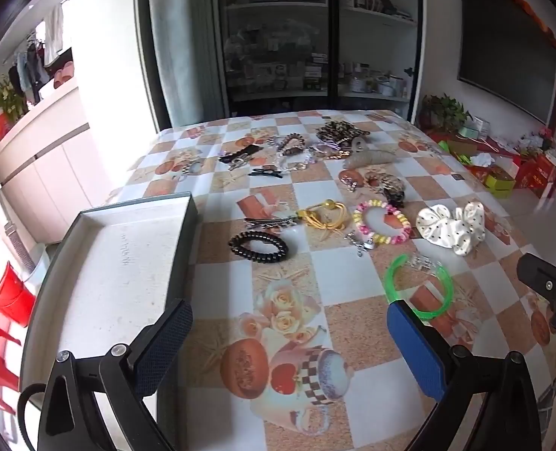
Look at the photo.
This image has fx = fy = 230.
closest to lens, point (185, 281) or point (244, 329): point (244, 329)
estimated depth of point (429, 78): 41 inches
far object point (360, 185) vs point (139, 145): point (139, 145)
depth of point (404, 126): 20 inches
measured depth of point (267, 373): 6 inches
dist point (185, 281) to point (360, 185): 11 inches
